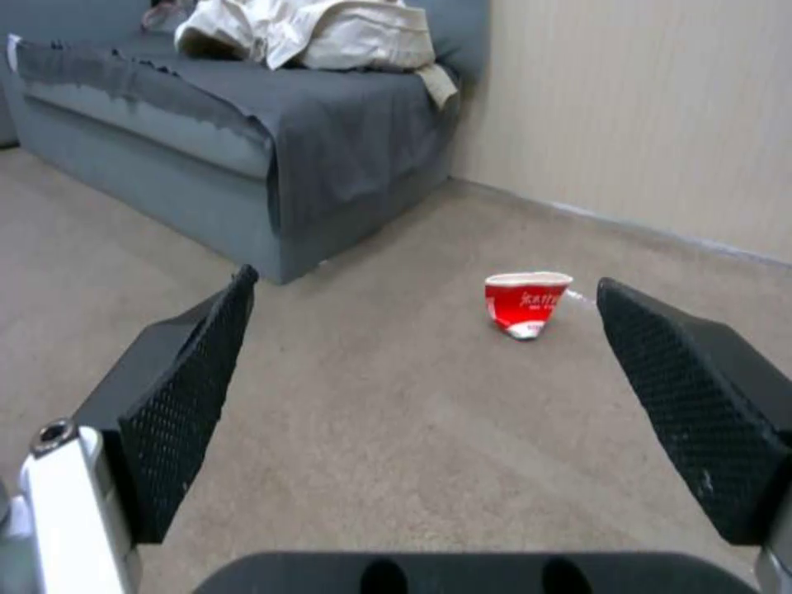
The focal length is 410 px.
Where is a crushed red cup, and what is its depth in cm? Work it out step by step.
Location: (525, 302)
Edges: (486, 306), (556, 306)
Size in the image = 556 − 486 = 70 px
Real size ≈ 13.1 cm
Depth = focal length × real size ÷ size in the image = 410 × 13.1 ÷ 70 = 76.7 cm
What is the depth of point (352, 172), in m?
0.843
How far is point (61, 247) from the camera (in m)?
0.952
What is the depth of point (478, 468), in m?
0.521
